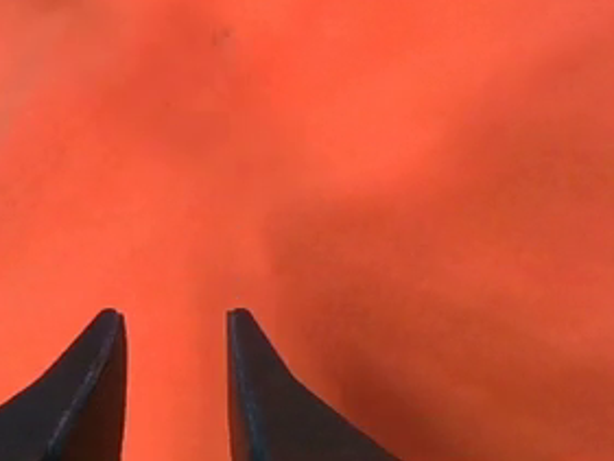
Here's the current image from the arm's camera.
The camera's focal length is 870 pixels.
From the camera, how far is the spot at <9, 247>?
238 millimeters

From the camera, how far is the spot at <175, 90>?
223 millimeters

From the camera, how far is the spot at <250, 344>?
126 millimeters

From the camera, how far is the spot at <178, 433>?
210 millimeters

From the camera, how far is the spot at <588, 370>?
173 millimeters

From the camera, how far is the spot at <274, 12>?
213 millimeters

